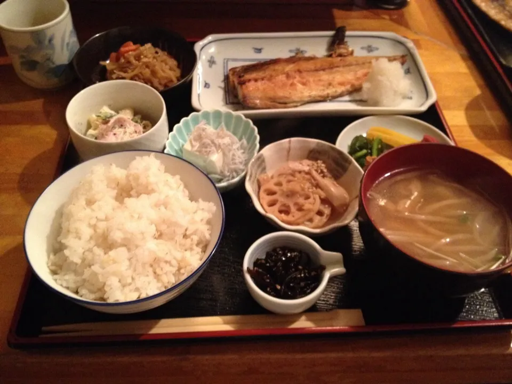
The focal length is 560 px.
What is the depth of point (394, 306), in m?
0.377
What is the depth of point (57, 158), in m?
0.455
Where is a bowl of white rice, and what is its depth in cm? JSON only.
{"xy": [124, 230], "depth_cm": 36.2}
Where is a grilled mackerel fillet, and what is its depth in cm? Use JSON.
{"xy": [303, 77], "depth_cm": 51.1}
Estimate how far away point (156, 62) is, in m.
0.486
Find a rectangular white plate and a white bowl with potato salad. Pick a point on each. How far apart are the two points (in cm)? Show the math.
Rectangular white plate: at (307, 44), depth ≈ 56.5 cm
White bowl with potato salad: at (117, 118), depth ≈ 44.1 cm
Gap across the image ≈ 18.4 cm
Depth gap = 56.5 - 44.1 = 12.4 cm
Distance = √(gap across the image² + depth gap²) = √(18.4² + 12.4²) = 22.2 cm
